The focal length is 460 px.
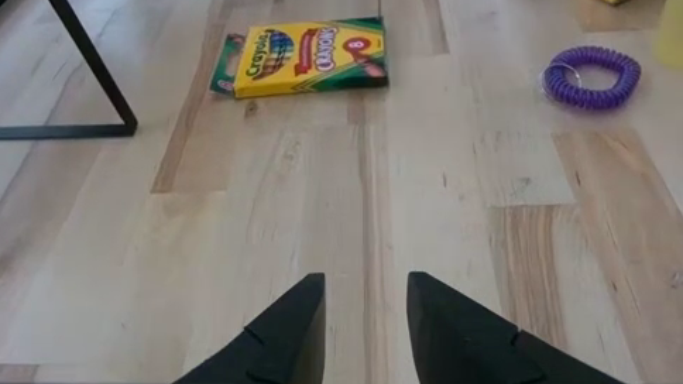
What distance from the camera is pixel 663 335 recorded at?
17.5 cm

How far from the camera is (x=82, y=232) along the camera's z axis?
0.776 feet

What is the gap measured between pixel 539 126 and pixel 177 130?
0.213 metres

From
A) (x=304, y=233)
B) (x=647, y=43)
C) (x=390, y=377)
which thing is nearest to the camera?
(x=390, y=377)

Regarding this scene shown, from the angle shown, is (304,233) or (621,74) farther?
(621,74)

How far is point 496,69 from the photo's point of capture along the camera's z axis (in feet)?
0.955

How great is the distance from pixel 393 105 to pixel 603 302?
15.4 centimetres

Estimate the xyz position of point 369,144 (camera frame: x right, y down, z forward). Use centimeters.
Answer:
(1.5, -2.6, 25.9)

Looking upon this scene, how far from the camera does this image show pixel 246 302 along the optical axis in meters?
0.200

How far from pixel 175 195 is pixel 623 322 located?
0.218 meters

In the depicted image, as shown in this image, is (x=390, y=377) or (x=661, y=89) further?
(x=661, y=89)

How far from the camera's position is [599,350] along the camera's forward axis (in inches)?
6.81

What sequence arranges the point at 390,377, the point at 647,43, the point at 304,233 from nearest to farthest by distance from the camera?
the point at 390,377
the point at 304,233
the point at 647,43

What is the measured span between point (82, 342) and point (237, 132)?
0.461ft

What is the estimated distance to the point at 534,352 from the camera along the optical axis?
2.66 inches

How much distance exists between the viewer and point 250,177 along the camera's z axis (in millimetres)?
251

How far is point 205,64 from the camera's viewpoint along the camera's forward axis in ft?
1.077

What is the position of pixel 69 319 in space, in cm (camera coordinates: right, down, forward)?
(-12.5, 5.9, 20.3)

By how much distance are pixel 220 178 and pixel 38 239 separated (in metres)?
0.101

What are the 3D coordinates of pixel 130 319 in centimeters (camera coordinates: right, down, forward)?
(-9.5, 5.8, 20.0)

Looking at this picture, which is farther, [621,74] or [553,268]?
[621,74]

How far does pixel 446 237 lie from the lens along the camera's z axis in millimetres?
213
